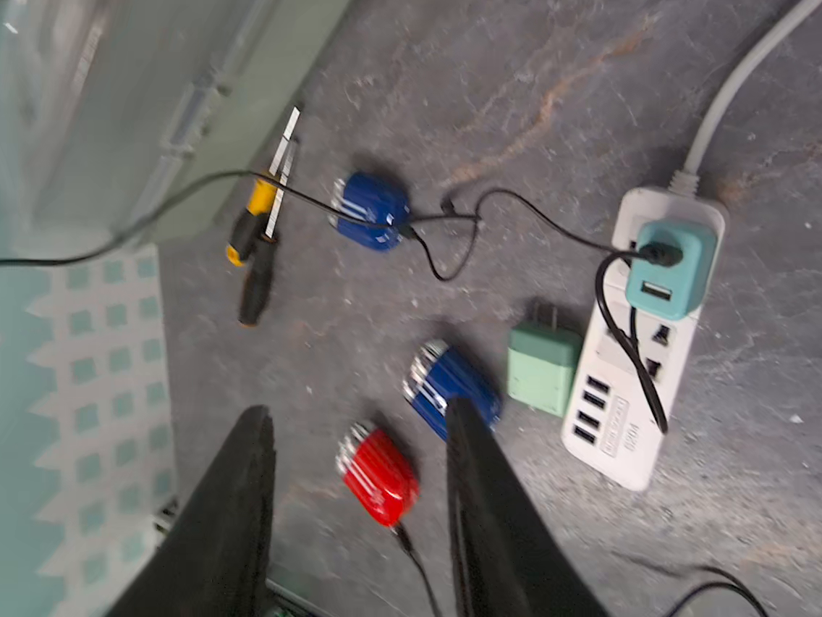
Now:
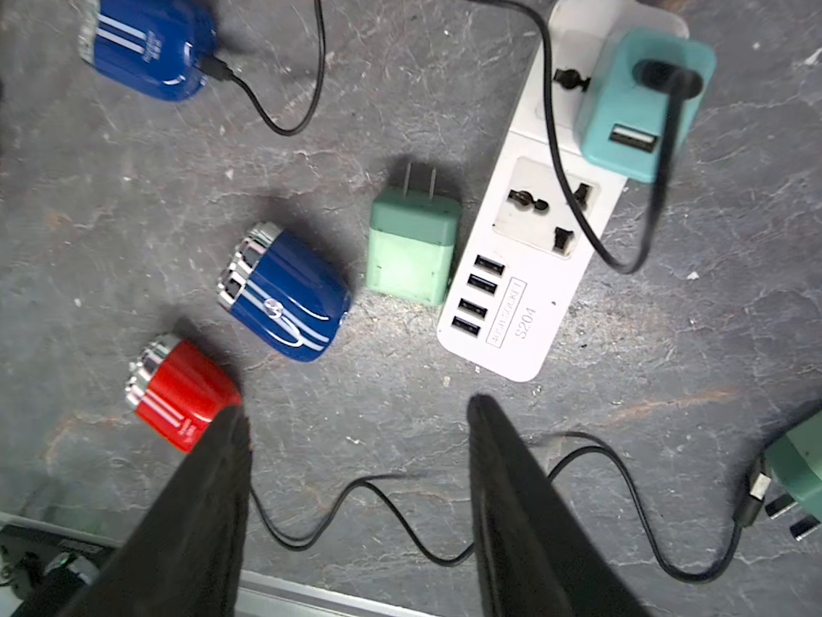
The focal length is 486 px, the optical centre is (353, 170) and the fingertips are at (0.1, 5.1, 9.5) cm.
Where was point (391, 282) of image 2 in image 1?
[526, 393]
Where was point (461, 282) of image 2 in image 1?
[577, 397]
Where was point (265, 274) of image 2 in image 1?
[436, 378]
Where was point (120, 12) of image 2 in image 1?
[352, 197]
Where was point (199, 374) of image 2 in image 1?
[389, 457]
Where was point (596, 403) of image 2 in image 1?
[725, 537]
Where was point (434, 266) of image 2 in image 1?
[557, 382]
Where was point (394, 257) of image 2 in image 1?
[527, 372]
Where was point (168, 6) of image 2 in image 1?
[379, 193]
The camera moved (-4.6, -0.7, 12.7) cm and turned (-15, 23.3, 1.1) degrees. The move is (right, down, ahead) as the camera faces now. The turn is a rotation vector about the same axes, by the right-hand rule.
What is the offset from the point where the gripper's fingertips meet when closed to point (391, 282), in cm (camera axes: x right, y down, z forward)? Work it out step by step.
Match in image 1: (526, 393)
Lens distortion: small
Corrected for the turn = (526, 393) rotated by (15, -23.3, -1.1) degrees = (318, 243)
Disparity in x = 318 − 391 = -73 px
Pixels from centre = 318 − 353 = -35 px
Depth = (focal length × move right − pixels from centre × move ahead) ÷ disparity = (486 × (-4.6) − (-35) × 12.7) ÷ (-73) = (-2235.6 − (-444.5)) ÷ (-73) = -1791.1 ÷ (-73) = 24.5 cm
Right of the camera ≈ 1.9 cm
Down from the camera ≈ 5.3 cm
Offset = (right, down, depth) − fingertips = (1.9, 5.3, 24.5) − (0.1, 5.1, 9.5) = (1.8, 0.2, 15.0) cm
Between the fingers? no
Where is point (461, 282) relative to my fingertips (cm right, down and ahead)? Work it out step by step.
Match in image 1: (577, 397)
Lens distortion: small
Corrected for the turn = (577, 397) rotated by (15, -23.3, -1.1) degrees = (359, 240)
Disparity in x = 359 − 461 = -102 px
Pixels from centre = 359 − 353 = 6 px
Depth = (focal length × move right − pixels from centre × move ahead) ÷ disparity = (486 × (-4.6) − 6 × 12.7) ÷ (-102) = (-2235.6 − 76.2) ÷ (-102) = -2311.8 ÷ (-102) = 22.7 cm
Right of the camera ≈ 5.0 cm
Down from the camera ≈ 4.9 cm
Offset = (right, down, depth) − fingertips = (5.0, 4.9, 22.7) − (0.1, 5.1, 9.5) = (4.9, -0.2, 13.2) cm
Between the fingers? no
